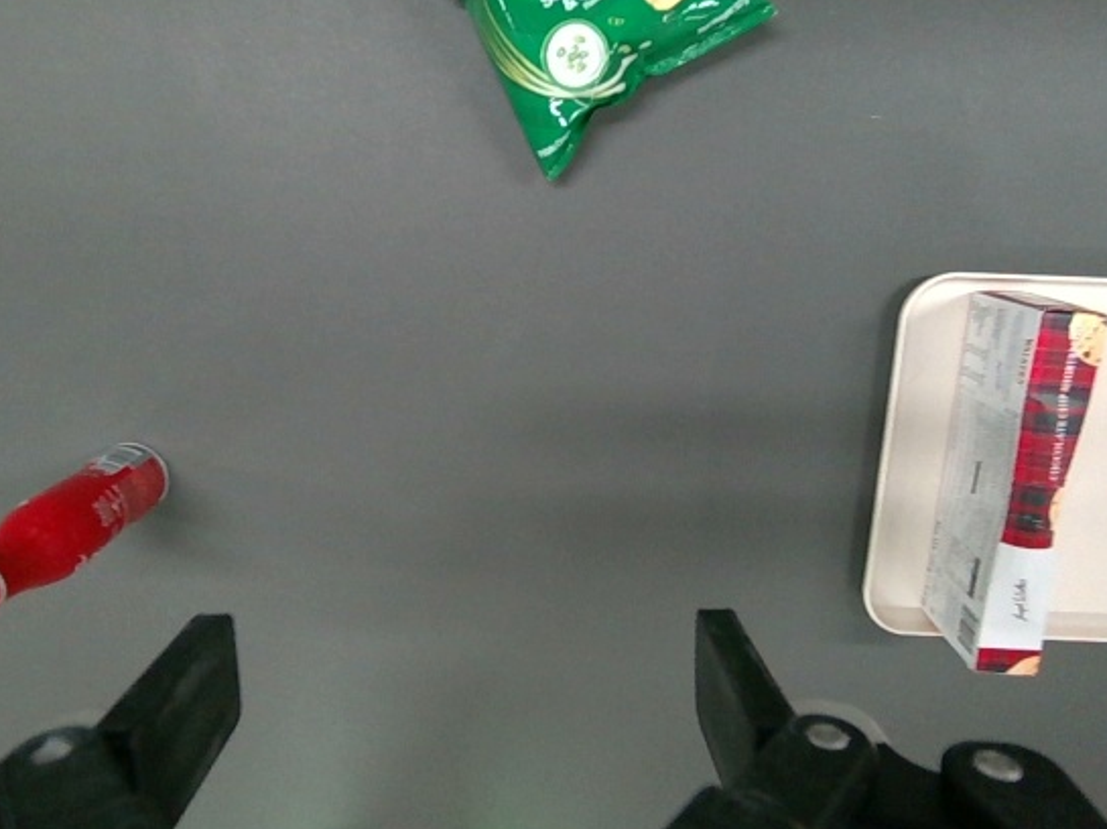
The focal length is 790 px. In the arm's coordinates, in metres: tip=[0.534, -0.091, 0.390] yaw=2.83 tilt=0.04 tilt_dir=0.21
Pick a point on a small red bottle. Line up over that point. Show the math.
Small red bottle: pixel (45, 535)
Spot straight below the gripper: (514, 335)
Offset right in the image: about -0.258 m
Offset up in the image: about -0.089 m
Image right, in the arm's axes = (cos(yaw), sin(yaw)) = (cos(2.83), sin(2.83)) = (-0.952, 0.307)
Image up, in the arm's axes = (-sin(yaw), cos(yaw)) = (-0.307, -0.952)
Move = offset right * image right + offset up * image up = -0.258 * (-0.952, 0.307) + (-0.089) * (-0.307, -0.952) = (0.273, 0.006) m
Goal = tip + move = (0.534, -0.091) + (0.273, 0.006) = (0.807, -0.085) m
Distance to move = sqrt(0.273^2 + 0.006^2) = 0.273 m
Already lined up (within 0.02 m)? 0.273 >= 0.02, so no
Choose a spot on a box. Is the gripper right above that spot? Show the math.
Box: pixel (1012, 476)
Spot straight below the gripper: (514, 335)
Offset right in the image: about 0.303 m
Offset up in the image: about -0.079 m
Image right, in the arm's axes = (cos(yaw), sin(yaw)) = (cos(2.83), sin(2.83)) = (-0.952, 0.307)
Image up, in the arm's axes = (-sin(yaw), cos(yaw)) = (-0.307, -0.952)
Move = offset right * image right + offset up * image up = 0.303 * (-0.952, 0.307) + (-0.079) * (-0.307, -0.952) = (-0.264, 0.168) m
Goal = tip + move = (0.534, -0.091) + (-0.264, 0.168) = (0.270, 0.077) m
Distance to move = sqrt((-0.264)^2 + 0.168^2) = 0.313 m
Lined up (within 0.02 m)? 0.313 >= 0.02, so no
